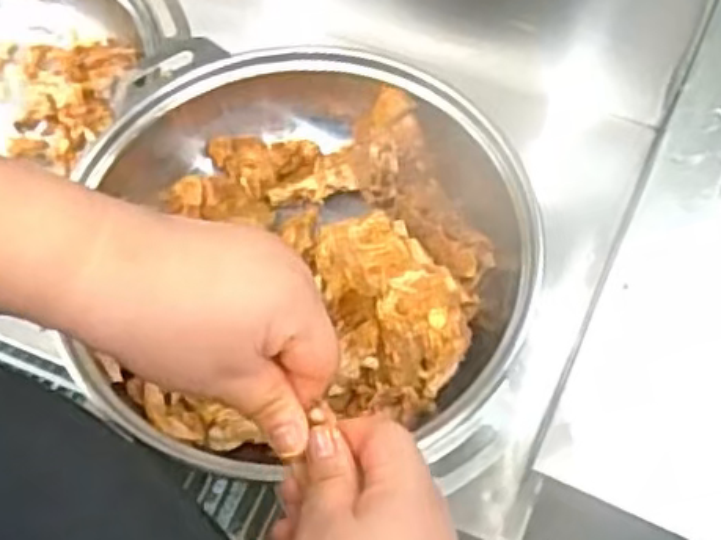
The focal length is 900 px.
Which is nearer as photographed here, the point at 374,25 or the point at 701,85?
the point at 701,85

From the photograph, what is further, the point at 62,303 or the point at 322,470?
the point at 322,470

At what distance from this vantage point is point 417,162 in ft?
2.200

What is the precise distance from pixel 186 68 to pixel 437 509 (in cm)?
41.3

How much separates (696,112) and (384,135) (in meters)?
0.238

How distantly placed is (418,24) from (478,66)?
0.206 ft

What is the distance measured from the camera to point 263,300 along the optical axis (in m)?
0.389

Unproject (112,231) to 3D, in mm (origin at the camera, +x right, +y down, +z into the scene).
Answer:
(-103, -16, 375)

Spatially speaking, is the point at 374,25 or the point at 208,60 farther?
the point at 374,25

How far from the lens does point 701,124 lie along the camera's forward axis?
0.667 meters

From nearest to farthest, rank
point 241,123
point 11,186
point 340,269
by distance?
1. point 11,186
2. point 340,269
3. point 241,123

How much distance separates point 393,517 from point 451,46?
0.497 metres

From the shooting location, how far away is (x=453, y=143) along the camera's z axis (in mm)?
680

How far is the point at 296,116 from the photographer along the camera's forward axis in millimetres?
703

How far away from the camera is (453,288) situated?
2.003 feet

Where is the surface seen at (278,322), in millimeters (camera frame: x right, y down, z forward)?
(-35, 23, 391)

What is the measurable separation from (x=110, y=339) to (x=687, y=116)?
1.582 ft

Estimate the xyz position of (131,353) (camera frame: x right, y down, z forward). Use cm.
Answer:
(-9.7, 3.6, 38.3)

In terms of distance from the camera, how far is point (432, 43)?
2.527ft

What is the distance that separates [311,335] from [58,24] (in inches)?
20.08

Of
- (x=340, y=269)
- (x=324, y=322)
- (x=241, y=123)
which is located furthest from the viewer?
(x=241, y=123)

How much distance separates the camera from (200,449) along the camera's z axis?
1.829 ft

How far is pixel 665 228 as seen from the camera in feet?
2.119
